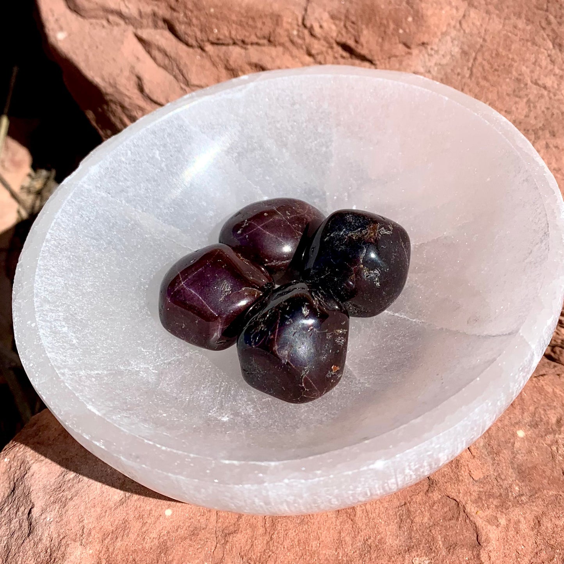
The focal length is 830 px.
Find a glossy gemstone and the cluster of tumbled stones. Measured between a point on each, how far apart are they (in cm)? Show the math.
Glossy gemstone: at (294, 344), depth ≈ 18.1 cm
Cluster of tumbled stones: at (303, 296), depth ≈ 18.6 cm
Difference in the image plane ≈ 1.1 cm
Depth difference = 18.6 - 18.1 = 0.5 cm
Distance = √(difference in the image plane² + depth difference²) = √(1.1² + 0.5²) = 1.2 cm
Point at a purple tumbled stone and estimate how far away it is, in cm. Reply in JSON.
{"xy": [210, 295], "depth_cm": 19.5}
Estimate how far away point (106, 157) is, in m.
0.216
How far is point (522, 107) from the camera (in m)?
0.240
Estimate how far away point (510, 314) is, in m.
0.177
